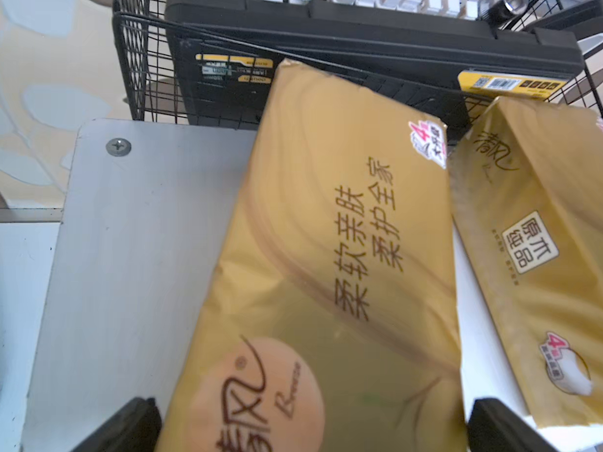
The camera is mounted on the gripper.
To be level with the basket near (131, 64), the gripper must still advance 12.7 cm.
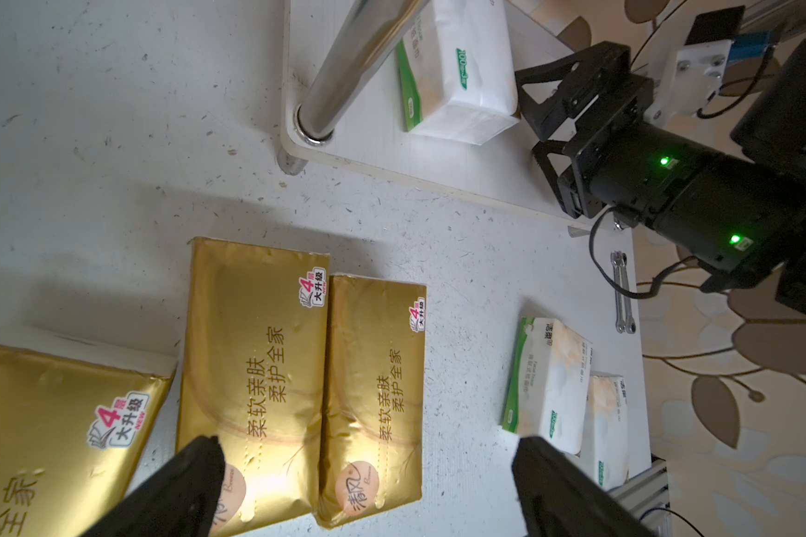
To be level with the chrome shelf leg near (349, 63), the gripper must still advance 12.5 cm.
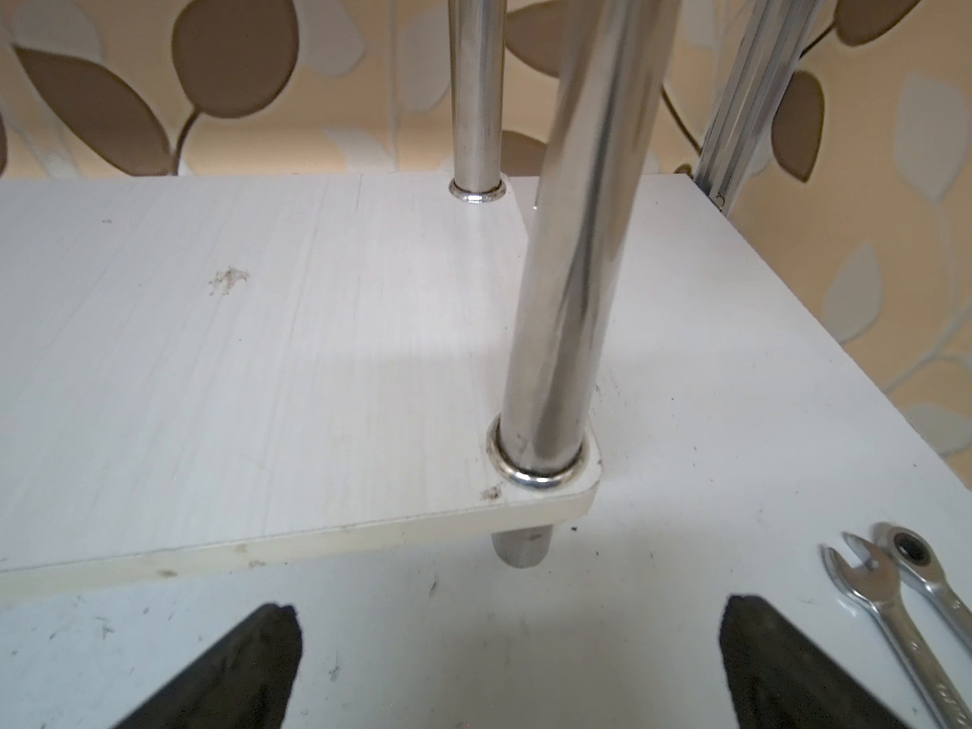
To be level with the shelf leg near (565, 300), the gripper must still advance 2.3 cm.
